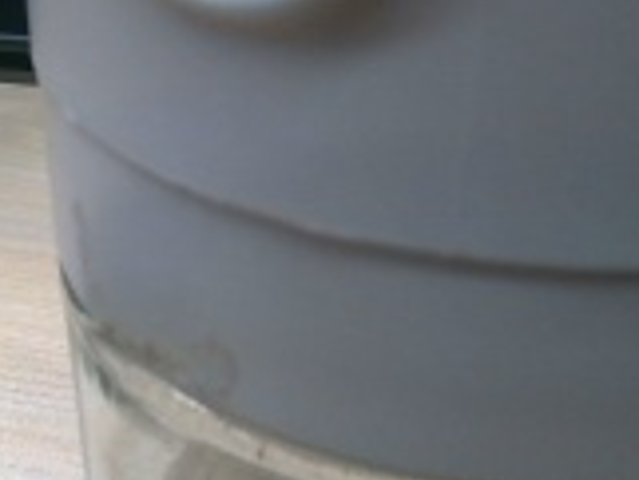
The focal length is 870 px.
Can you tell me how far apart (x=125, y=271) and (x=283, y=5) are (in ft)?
0.088

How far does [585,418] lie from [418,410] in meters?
0.011

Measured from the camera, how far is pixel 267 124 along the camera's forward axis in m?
0.054

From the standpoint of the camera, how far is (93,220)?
6.8cm

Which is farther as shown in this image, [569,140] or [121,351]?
[121,351]

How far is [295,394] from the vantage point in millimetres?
64

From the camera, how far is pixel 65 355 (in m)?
0.201

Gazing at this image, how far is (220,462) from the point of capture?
70mm

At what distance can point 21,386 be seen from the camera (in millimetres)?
190

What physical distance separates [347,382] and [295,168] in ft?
0.055

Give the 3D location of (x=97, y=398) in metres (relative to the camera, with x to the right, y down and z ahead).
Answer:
(-0.021, 0.015, 0.078)

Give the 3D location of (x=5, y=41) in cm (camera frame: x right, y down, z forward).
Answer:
(-11.9, -7.6, 31.6)

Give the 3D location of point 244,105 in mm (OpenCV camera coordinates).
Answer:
(-5, -8, 54)

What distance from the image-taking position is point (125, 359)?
0.071m

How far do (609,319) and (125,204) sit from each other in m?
0.034

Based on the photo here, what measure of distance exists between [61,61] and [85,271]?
0.018 m

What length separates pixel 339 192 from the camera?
0.178ft

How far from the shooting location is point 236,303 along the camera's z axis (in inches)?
2.43
